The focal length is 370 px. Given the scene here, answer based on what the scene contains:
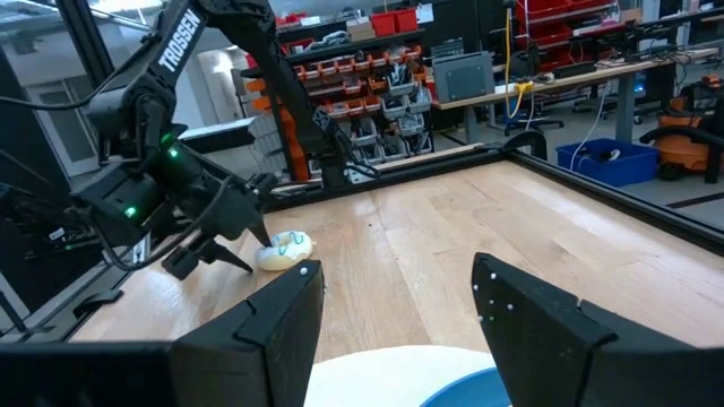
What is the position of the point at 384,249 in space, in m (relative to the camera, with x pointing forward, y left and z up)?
(0.495, -0.027, -0.058)

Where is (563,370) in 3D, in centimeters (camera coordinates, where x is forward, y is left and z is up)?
(6.5, -3.6, -3.0)

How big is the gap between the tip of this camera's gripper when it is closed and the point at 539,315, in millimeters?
44

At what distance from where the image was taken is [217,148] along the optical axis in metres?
3.295

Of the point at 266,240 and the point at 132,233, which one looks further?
the point at 266,240

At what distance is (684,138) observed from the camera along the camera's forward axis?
7.334 ft

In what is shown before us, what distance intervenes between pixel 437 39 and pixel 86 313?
348.1 cm

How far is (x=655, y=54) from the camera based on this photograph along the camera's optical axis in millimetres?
2569

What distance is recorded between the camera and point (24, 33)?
3.404 meters

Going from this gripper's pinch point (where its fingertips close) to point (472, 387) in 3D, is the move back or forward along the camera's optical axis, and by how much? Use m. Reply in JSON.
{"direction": "forward", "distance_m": 0.128}

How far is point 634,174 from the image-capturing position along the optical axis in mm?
2324

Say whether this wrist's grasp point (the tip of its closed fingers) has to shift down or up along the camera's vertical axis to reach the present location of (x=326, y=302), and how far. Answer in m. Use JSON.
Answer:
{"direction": "down", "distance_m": 0.088}

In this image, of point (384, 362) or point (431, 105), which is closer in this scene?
point (384, 362)

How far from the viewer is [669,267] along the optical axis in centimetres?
34.3

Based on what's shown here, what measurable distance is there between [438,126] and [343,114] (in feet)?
2.350

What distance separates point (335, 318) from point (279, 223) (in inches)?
12.72

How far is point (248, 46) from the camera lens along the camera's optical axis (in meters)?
0.549

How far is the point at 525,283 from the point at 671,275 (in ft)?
1.159

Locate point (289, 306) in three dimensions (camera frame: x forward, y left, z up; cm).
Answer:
(7.1, 1.5, -1.9)

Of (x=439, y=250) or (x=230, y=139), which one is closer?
(x=439, y=250)

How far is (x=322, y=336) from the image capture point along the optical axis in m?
0.353

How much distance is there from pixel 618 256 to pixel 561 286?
83mm

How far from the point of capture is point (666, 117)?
238.1cm

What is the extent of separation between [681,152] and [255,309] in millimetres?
2970

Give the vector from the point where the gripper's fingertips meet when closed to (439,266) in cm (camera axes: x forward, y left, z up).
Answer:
(32.1, -7.8, -5.2)

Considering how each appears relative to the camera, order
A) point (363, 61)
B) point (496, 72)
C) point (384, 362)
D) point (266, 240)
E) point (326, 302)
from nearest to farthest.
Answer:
point (384, 362) → point (326, 302) → point (266, 240) → point (363, 61) → point (496, 72)

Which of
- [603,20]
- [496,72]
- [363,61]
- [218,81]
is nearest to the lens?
[363,61]
